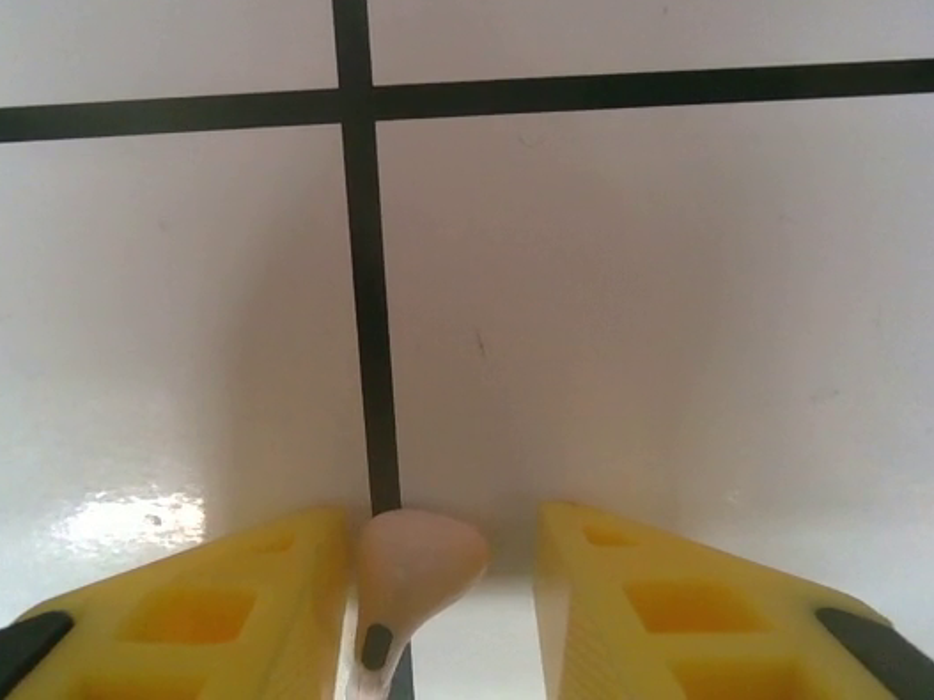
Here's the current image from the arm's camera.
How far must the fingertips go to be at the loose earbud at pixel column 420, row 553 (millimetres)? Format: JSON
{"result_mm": 3}
